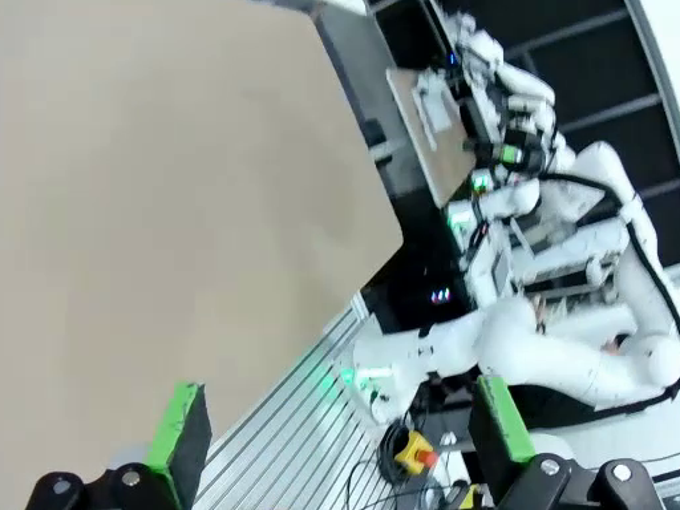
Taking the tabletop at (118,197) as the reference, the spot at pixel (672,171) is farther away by 320 centimeters.
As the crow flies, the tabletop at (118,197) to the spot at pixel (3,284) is 17 centimeters.
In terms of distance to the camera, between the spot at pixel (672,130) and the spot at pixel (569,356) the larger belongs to the spot at pixel (672,130).
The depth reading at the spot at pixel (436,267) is 204 centimeters.
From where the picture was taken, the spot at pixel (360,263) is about 92 centimeters away.
